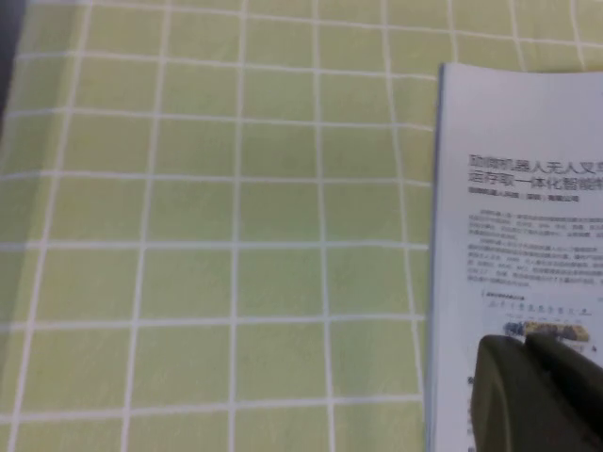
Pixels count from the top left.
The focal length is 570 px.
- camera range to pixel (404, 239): 0.359 meters
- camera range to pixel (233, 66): 0.404 meters
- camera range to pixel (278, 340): 0.316 meters
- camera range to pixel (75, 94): 0.372 meters
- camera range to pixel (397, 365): 0.320 meters
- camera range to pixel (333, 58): 0.424 meters
